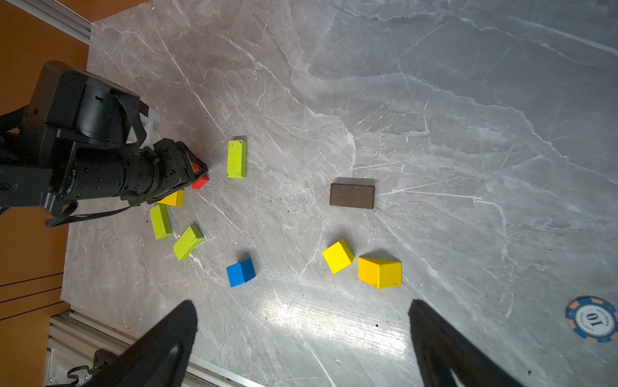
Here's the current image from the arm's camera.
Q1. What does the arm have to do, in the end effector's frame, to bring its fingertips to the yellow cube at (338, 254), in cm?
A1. Right: 5.0 cm; down: 11.5 cm; forward: 15.6 cm

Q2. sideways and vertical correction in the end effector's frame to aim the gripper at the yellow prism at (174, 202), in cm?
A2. Left: 24.1 cm; down: 12.4 cm

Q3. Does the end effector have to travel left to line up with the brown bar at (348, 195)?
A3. No

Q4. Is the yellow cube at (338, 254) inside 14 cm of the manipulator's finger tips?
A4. No

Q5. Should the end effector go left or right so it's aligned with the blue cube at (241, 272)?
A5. Left

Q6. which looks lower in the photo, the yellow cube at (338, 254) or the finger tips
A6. The finger tips

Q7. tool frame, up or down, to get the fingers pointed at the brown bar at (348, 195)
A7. Down

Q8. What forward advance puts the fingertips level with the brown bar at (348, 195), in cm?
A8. 20.2 cm

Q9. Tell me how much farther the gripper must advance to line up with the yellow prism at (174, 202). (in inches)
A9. 11.9 in

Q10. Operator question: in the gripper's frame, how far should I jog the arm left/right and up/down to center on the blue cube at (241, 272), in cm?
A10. Left: 9.2 cm; down: 17.4 cm

